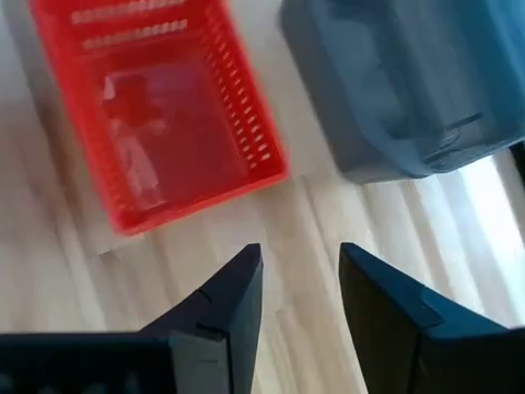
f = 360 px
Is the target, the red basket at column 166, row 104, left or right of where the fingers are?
Left.
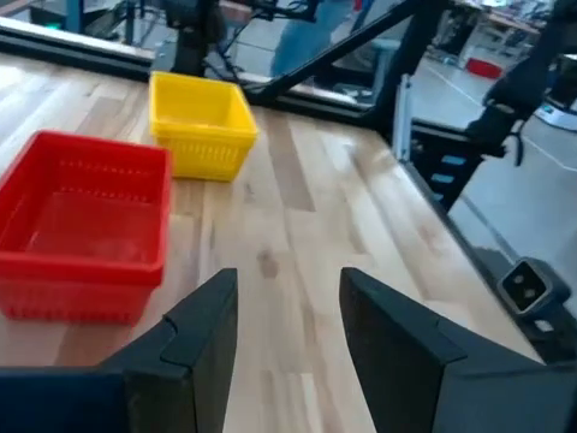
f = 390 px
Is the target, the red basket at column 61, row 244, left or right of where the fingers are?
Left.
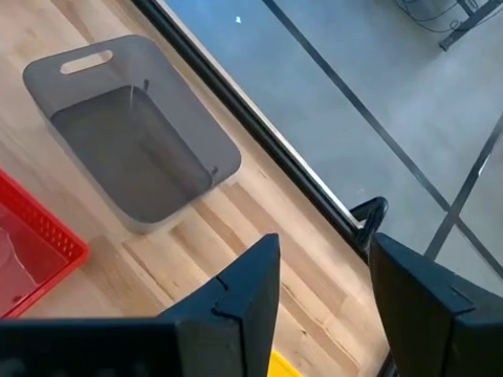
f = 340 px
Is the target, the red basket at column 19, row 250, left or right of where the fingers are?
Left.
